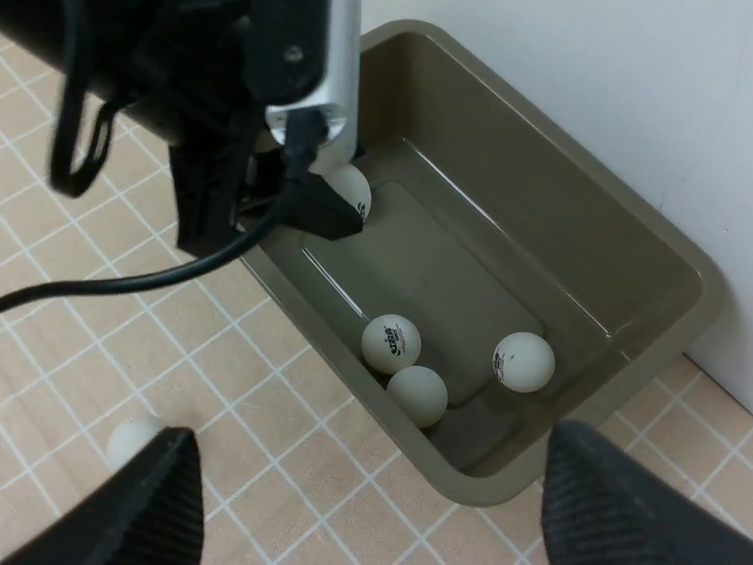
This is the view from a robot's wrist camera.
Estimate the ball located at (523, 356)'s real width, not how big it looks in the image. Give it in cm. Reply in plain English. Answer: Edge to edge, the ball located at (523, 356) spans 4 cm.
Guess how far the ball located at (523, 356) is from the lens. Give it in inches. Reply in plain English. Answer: The z-distance from the camera to the ball located at (523, 356) is 19 in.
